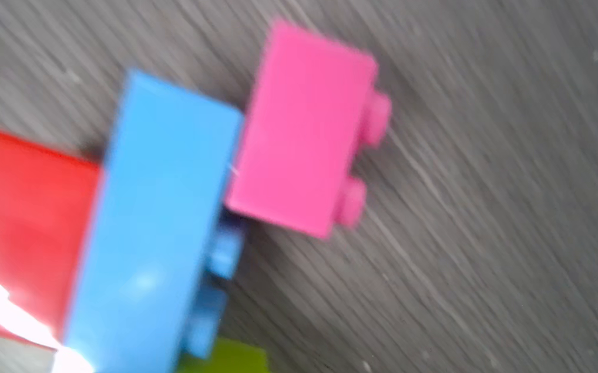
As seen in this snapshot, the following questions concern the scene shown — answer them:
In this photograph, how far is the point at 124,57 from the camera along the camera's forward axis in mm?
101

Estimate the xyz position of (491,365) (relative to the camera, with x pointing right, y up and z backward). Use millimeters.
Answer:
(55, -47, -103)

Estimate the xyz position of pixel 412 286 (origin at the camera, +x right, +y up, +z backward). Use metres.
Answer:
(0.031, -0.025, -0.102)

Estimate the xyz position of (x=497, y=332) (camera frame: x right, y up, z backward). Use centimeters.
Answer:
(5.6, -3.9, -10.3)

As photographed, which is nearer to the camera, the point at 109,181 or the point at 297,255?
the point at 109,181

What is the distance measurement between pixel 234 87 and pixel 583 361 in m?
0.121

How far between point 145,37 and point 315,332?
0.079 m

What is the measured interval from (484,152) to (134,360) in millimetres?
93

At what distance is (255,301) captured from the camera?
0.101 meters

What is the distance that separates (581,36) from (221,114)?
0.327 ft

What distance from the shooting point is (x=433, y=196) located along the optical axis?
10.3cm

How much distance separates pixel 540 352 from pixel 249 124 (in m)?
0.100

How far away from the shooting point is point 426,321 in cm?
10.2

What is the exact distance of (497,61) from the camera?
0.105m

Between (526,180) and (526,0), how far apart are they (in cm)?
4.3

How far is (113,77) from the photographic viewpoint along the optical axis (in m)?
0.101

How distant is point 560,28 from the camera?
0.348 ft

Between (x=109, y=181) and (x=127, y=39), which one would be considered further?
(x=127, y=39)

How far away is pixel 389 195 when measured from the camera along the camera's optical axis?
0.337 ft

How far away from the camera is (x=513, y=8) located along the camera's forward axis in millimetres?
106
